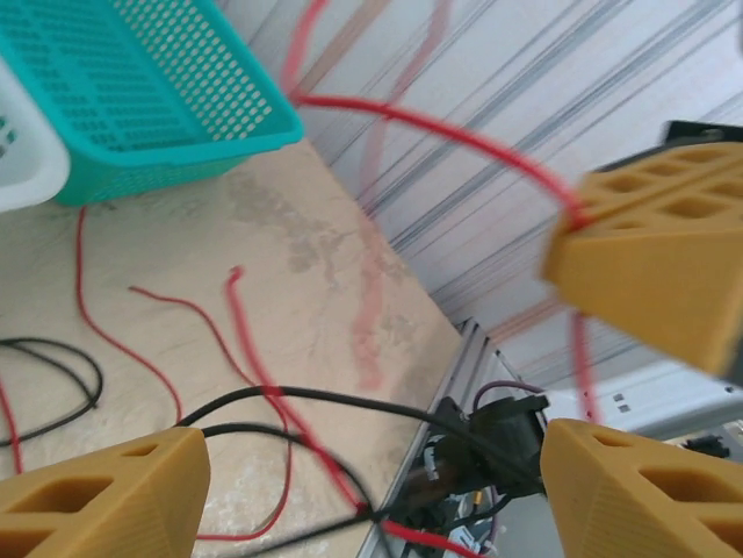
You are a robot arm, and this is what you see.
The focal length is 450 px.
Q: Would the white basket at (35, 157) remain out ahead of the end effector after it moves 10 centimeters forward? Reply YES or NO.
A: YES
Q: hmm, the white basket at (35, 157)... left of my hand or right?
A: left
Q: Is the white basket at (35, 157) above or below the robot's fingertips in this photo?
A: above
